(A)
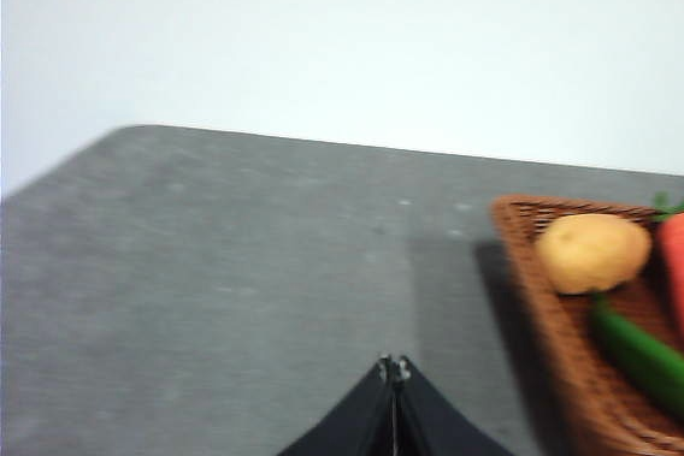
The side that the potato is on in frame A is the right.
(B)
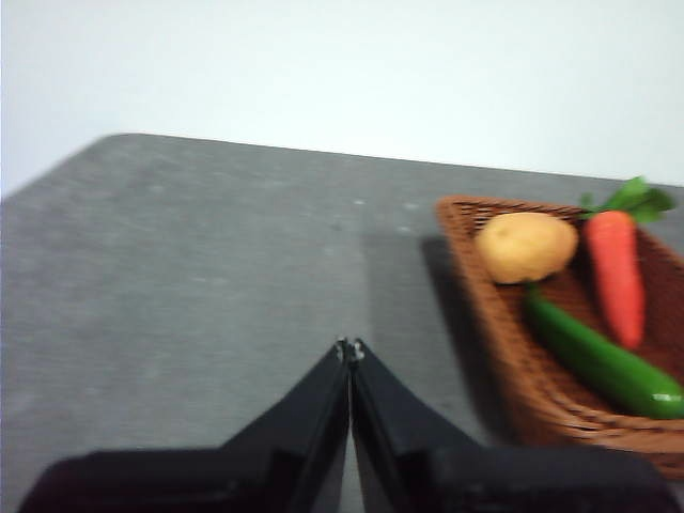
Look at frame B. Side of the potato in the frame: right.
